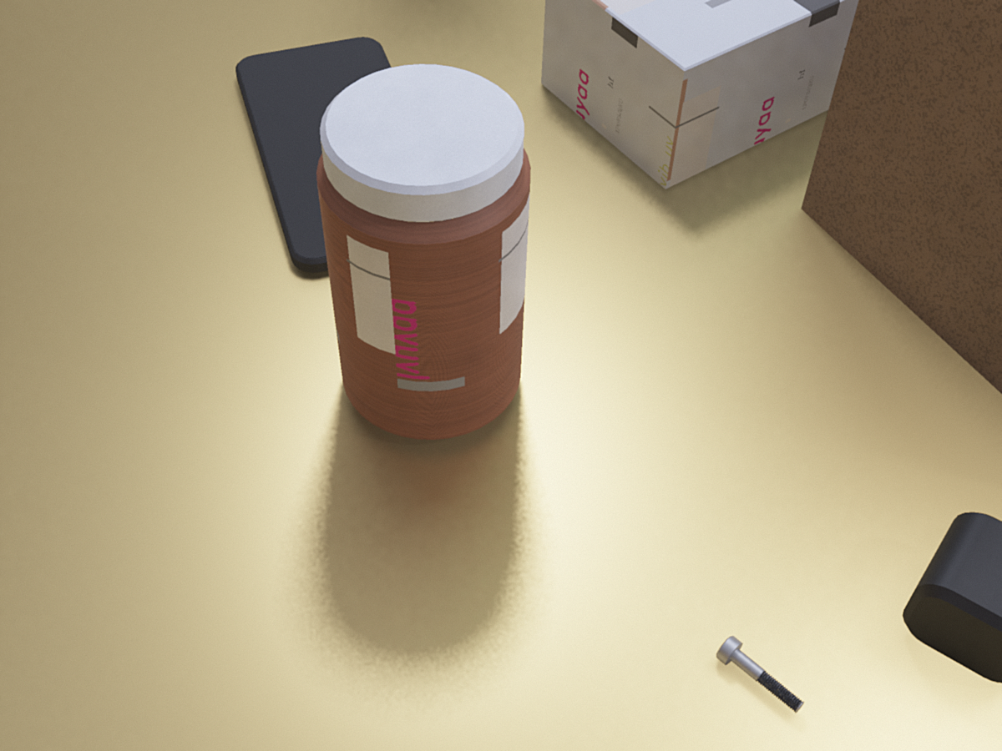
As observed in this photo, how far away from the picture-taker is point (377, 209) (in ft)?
1.246

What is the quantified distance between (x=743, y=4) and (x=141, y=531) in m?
0.344

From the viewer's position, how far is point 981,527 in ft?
1.337

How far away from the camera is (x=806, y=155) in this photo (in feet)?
1.914

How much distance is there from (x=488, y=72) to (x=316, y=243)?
155mm

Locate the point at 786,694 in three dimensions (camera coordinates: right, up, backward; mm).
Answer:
(93, -104, -397)

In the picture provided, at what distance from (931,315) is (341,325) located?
24.8 cm

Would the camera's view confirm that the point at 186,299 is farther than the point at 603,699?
Yes

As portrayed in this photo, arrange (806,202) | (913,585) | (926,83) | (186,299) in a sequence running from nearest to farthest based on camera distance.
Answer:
(913,585), (926,83), (186,299), (806,202)

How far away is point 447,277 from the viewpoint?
0.396 metres

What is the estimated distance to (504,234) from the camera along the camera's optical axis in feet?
1.304

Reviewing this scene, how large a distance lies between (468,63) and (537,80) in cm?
3.8

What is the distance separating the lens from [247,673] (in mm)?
405

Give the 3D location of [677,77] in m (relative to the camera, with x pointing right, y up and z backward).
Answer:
(0.076, 0.128, -0.520)

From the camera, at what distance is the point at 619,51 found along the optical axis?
0.547 metres

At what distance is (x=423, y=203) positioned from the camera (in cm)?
37.4

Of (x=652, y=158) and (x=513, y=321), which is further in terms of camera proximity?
(x=652, y=158)

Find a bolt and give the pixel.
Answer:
(756, 672)
